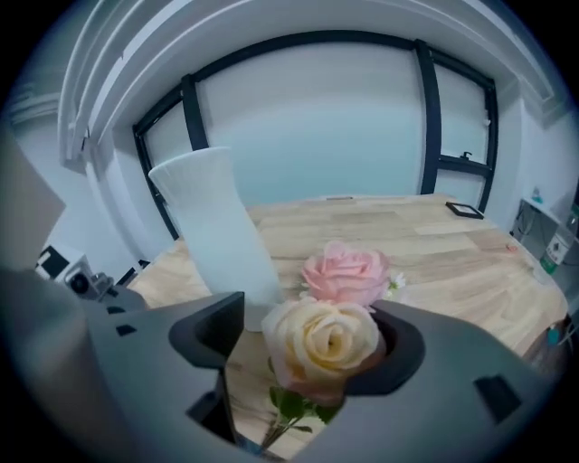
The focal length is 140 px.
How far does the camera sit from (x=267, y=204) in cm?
67.7

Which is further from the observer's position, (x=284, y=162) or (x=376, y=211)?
(x=284, y=162)

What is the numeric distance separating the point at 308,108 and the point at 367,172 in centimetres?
58.8

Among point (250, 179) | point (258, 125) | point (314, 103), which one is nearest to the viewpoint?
point (314, 103)

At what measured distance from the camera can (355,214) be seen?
1.520 feet

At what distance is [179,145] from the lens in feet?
2.926

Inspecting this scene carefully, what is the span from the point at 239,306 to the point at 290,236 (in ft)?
1.096

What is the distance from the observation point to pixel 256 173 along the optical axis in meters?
0.988

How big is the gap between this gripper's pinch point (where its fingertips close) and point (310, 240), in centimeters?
28.4

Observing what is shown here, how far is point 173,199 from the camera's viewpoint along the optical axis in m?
0.096

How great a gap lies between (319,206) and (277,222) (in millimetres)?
197

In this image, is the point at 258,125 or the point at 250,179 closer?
the point at 258,125

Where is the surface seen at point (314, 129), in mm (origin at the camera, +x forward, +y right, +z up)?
(772, 159, 647)

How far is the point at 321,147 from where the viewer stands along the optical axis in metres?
0.826

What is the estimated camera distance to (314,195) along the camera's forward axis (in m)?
1.019

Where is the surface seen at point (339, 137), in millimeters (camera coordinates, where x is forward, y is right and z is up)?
(773, 326, 597)

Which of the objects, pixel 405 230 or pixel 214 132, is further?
pixel 214 132

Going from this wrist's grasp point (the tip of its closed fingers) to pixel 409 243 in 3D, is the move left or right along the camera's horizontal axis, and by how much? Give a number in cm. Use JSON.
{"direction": "right", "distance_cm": 31.8}

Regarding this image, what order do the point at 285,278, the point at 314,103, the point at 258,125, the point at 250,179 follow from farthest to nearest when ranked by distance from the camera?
1. the point at 250,179
2. the point at 258,125
3. the point at 314,103
4. the point at 285,278

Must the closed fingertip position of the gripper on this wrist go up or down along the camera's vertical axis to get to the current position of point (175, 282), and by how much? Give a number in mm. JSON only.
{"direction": "down", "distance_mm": 95}

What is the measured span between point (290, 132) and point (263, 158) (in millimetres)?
267

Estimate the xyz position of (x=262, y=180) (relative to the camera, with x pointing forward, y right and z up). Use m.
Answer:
(1.013, -0.210, 0.373)

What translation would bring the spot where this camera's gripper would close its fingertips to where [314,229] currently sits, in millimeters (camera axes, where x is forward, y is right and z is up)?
(317, 83, 51)

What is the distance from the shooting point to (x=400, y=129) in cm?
65.0

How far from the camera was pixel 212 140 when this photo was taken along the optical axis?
2.908ft

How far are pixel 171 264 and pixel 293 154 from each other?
919mm
